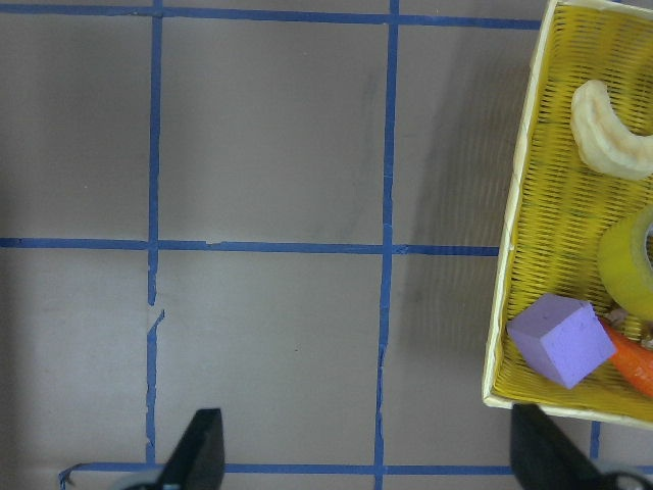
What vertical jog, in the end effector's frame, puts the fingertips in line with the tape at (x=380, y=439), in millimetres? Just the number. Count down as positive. +185
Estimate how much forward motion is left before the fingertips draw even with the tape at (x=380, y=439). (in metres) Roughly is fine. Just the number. 0.34
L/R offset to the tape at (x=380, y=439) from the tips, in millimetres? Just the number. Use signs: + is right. +42
